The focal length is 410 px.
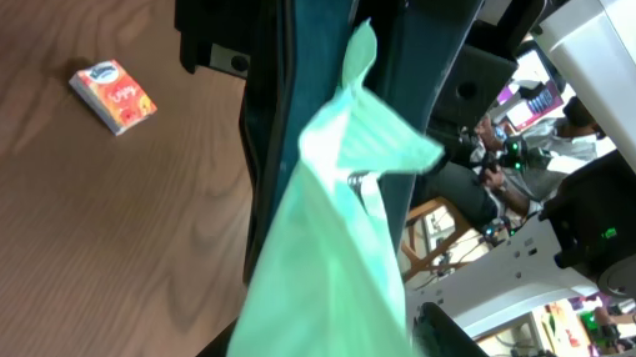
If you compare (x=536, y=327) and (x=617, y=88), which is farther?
(x=536, y=327)

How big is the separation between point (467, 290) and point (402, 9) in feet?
1.10

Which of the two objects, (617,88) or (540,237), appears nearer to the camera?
(617,88)

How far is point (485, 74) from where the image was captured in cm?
12.7

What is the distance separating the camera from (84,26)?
0.51 m

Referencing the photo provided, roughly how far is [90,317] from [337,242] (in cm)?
37.7

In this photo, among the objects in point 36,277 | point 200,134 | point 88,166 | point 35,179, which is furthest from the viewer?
point 200,134

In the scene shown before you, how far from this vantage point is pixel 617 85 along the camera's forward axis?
0.20 meters

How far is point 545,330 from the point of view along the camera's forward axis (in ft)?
5.14

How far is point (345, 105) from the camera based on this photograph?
82mm

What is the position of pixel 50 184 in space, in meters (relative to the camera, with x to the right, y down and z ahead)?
(-0.249, 0.005, 0.391)

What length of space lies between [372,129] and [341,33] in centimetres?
2.4

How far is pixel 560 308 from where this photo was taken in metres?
1.87

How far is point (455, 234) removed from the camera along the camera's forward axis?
2.04 m

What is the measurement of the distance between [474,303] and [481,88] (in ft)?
0.93

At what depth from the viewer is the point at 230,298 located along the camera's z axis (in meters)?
0.49

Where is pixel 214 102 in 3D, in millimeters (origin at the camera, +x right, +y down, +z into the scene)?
(-160, -117, 642)

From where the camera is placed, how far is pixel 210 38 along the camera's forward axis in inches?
5.03

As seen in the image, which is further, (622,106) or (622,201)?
(622,201)

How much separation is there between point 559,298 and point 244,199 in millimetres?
412

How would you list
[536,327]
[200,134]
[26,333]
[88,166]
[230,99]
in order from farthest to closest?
[536,327], [230,99], [200,134], [88,166], [26,333]

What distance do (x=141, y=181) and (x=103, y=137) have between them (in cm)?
6.2

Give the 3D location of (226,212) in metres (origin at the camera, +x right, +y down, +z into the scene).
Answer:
(-0.121, 0.046, 0.552)
